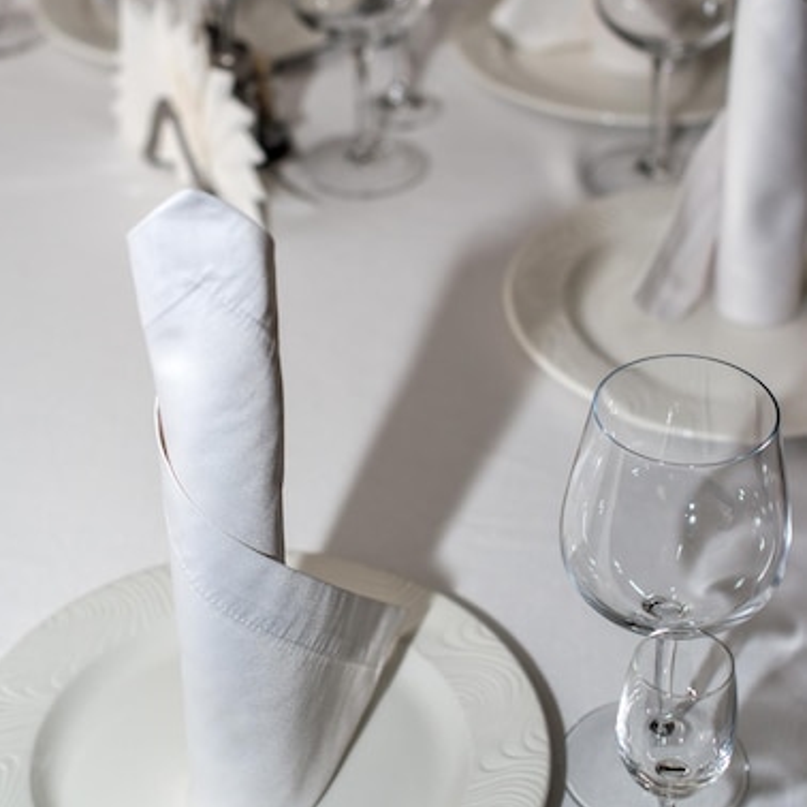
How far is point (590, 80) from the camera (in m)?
1.505
